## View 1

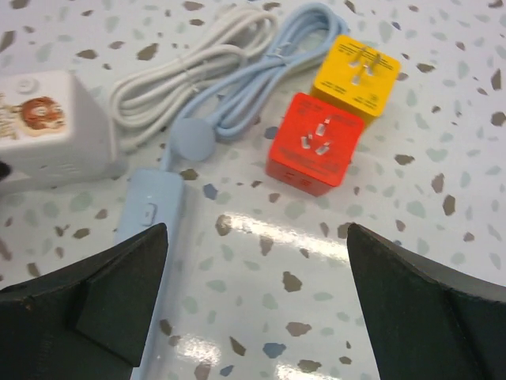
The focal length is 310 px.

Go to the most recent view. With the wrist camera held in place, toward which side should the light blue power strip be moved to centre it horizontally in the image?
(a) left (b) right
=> b
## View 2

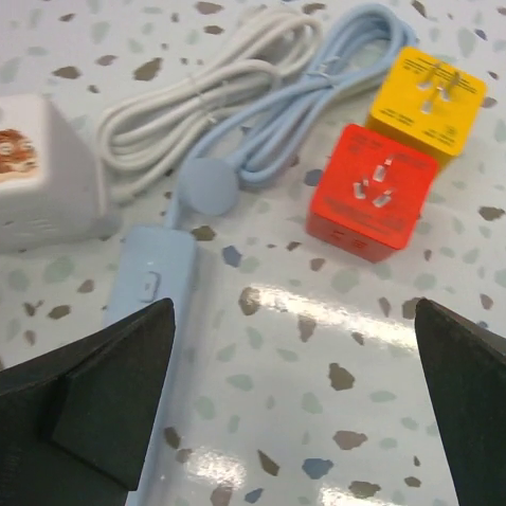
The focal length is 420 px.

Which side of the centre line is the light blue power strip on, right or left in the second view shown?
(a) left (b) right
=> a
